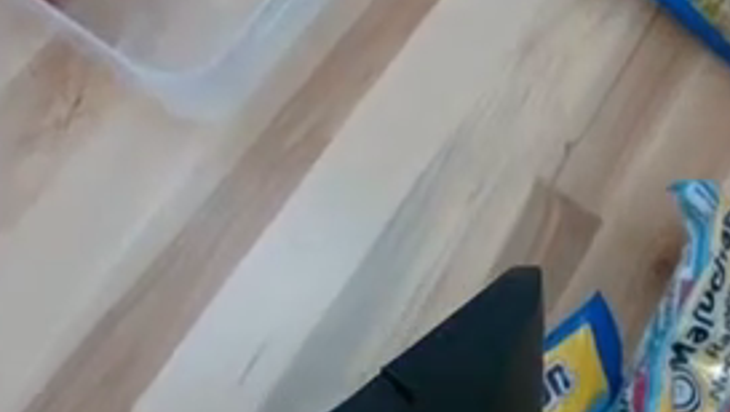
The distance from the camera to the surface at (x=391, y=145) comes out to 426 millimeters.
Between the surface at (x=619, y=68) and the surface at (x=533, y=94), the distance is 50 millimeters.
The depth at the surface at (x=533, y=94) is 434 millimeters.
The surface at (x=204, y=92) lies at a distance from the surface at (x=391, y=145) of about 88 millimeters.
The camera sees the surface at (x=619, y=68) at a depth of 438 millimeters.
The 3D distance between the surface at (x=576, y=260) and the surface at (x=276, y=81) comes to 168 millimeters.
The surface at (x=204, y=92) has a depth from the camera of 422 millimeters.
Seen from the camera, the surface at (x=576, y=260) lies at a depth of 413 millimeters.
